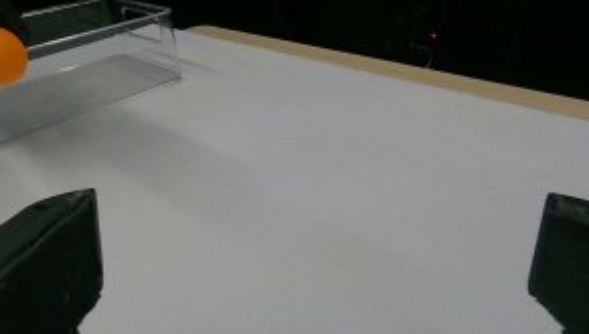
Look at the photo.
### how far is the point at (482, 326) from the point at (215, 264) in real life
About 13.8 centimeters

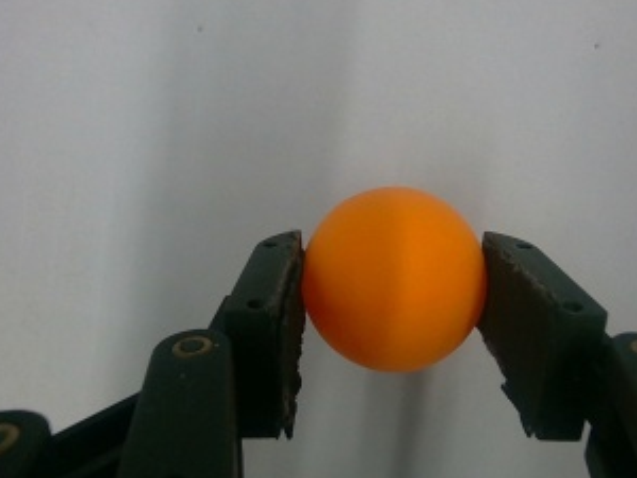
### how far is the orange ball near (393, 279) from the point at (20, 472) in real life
About 5.5 centimeters

